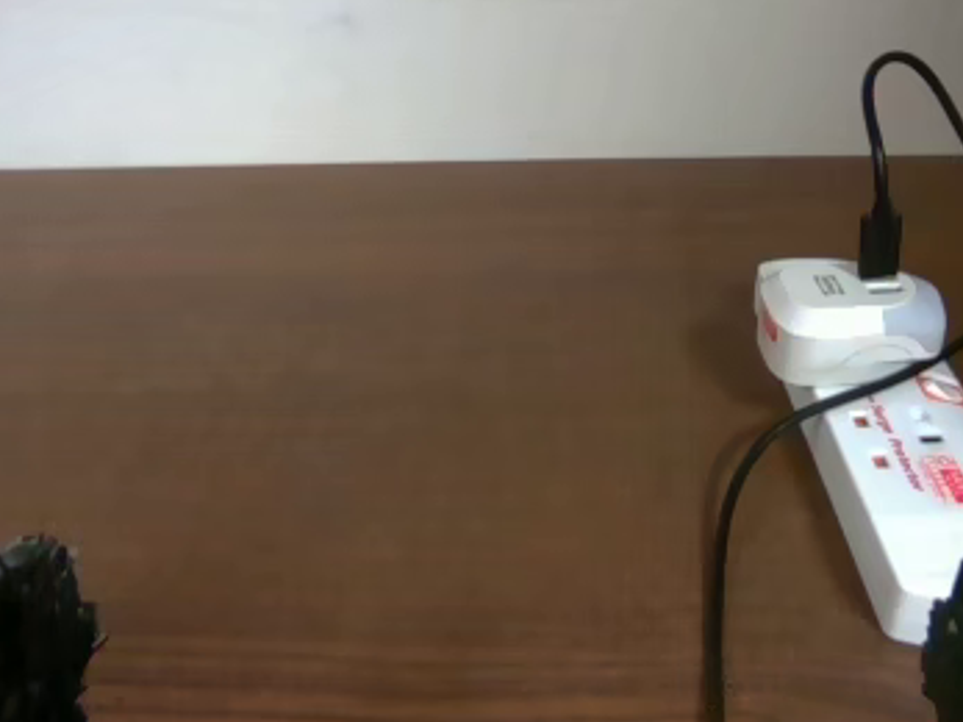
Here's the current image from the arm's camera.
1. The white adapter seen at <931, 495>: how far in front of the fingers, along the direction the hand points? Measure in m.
0.174 m.
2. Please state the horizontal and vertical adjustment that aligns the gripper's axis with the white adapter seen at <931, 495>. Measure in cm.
It's 13.9 cm to the right and 12.8 cm down in the gripper's frame.
